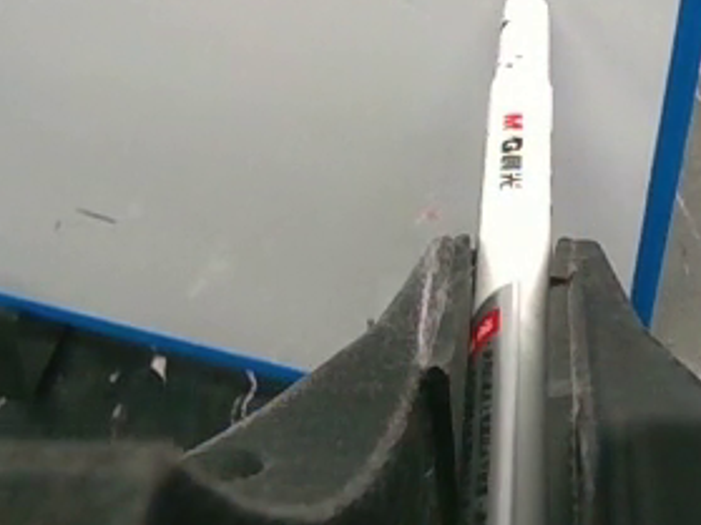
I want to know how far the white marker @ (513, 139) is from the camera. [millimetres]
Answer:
In camera coordinates, the white marker @ (513, 139) has a depth of 155 millimetres.
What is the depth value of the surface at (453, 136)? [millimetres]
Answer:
The surface at (453, 136) lies at roughly 226 millimetres from the camera.
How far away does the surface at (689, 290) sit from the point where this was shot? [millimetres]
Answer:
From the viewpoint of this photo, the surface at (689, 290) is 332 millimetres away.
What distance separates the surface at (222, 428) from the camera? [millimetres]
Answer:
Measured from the camera, the surface at (222, 428) is 348 millimetres away.
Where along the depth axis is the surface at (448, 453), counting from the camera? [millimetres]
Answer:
The z-distance from the camera to the surface at (448, 453) is 108 millimetres.
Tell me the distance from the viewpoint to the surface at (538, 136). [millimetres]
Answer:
The camera's distance to the surface at (538, 136) comes out to 155 millimetres.
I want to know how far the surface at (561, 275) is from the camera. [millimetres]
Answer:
The distance from the camera to the surface at (561, 275) is 129 millimetres.
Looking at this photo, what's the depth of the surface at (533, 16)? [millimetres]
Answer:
The camera depth at the surface at (533, 16) is 175 millimetres.
